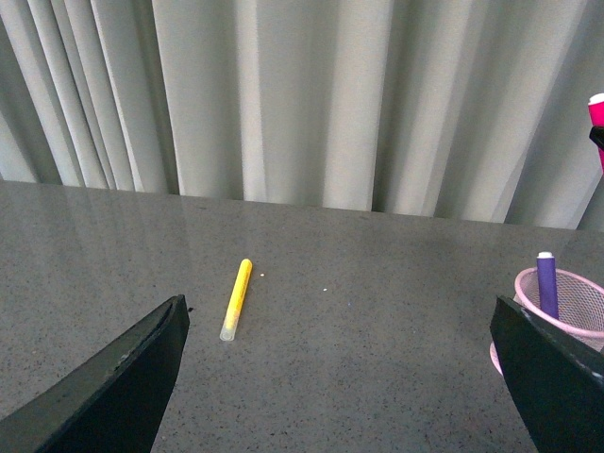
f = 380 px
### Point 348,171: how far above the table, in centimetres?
approximately 7.8 cm

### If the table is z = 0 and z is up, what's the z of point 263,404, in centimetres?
approximately 0.0 cm

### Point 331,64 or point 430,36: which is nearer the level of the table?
point 331,64

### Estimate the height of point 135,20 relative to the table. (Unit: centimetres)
approximately 28.7 cm

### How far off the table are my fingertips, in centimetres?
approximately 24.5 cm

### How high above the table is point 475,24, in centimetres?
approximately 30.3 cm

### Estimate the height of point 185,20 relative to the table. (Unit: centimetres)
approximately 29.1 cm

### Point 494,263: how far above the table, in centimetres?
approximately 0.0 cm

